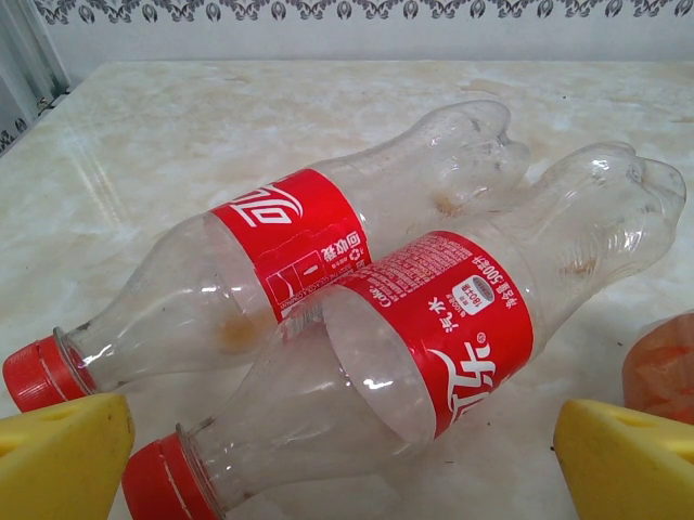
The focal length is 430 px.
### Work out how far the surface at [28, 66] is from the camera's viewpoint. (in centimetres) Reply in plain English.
The camera is 40.1 centimeters from the surface at [28, 66].

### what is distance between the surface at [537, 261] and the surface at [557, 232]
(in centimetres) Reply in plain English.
About 1.9 centimeters, straight-line.

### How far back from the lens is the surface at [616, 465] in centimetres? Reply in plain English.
The camera is 7.5 centimeters from the surface at [616, 465].

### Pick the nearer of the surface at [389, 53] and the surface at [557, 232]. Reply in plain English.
The surface at [557, 232], I think.

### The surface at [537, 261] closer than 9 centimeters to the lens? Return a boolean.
false

